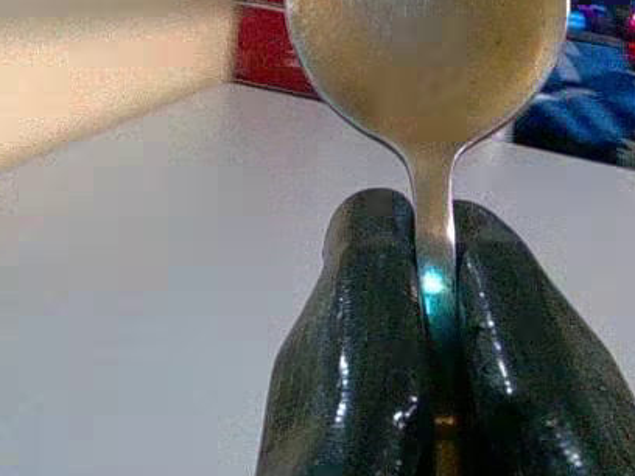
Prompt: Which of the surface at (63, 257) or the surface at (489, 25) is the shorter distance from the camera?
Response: the surface at (489, 25)

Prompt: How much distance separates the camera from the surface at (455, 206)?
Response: 0.100 m

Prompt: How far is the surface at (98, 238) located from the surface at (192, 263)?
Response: 0.055 m

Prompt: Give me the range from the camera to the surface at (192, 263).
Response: 0.338 m

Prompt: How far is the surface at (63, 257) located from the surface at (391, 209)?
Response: 0.265 m

